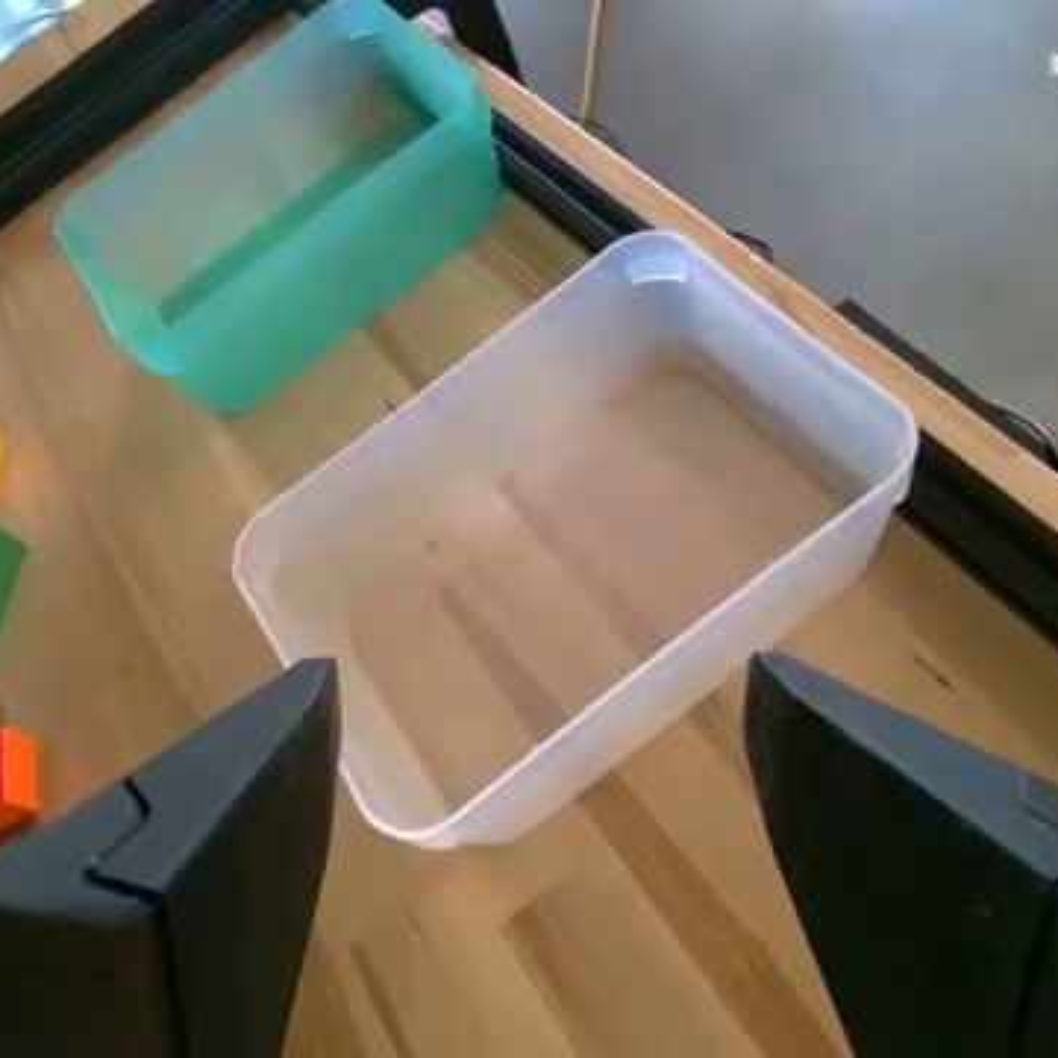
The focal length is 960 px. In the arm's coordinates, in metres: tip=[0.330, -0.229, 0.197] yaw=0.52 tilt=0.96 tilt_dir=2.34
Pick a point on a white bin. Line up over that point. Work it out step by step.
White bin: pixel (583, 577)
Where the gripper would land: (735, 953)
Offset right in the image ≈ -0.035 m
Offset up in the image ≈ 0.125 m
Image right, in the arm's axes = (cos(yaw), sin(yaw)) = (cos(0.52), sin(0.52)) = (0.868, 0.497)
Image up, in the arm's axes = (-sin(yaw), cos(yaw)) = (-0.497, 0.868)
Move = offset right × image right + offset up × image up = -0.035 × (0.868, 0.497) + 0.125 × (-0.497, 0.868) = (-0.093, 0.091) m
Goal = tip + move = (0.330, -0.229) + (-0.093, 0.091) = (0.237, -0.138) m
Length of the move = √((-0.093)² + 0.091²) = 0.130 m
Lined up before moving (within 0.02 m)? 0.130 ≥ 0.02, so no
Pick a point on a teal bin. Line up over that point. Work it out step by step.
Teal bin: pixel (283, 195)
Where the gripper would land: (735, 953)
Offset right in the image ≈ -0.174 m
Offset up in the image ≈ 0.370 m
Image right, in the arm's axes = (cos(yaw), sin(yaw)) = (cos(0.52), sin(0.52)) = (0.868, 0.497)
Image up, in the arm's axes = (-sin(yaw), cos(yaw)) = (-0.497, 0.868)
Move = offset right × image right + offset up × image up = -0.174 × (0.868, 0.497) + 0.370 × (-0.497, 0.868) = (-0.335, 0.235) m
Goal = tip + move = (0.330, -0.229) + (-0.335, 0.235) = (-0.005, 0.006) m
Length of the move = √((-0.335)² + 0.235²) = 0.409 m
Lined up before moving (within 0.02 m)? 0.409 ≥ 0.02, so no
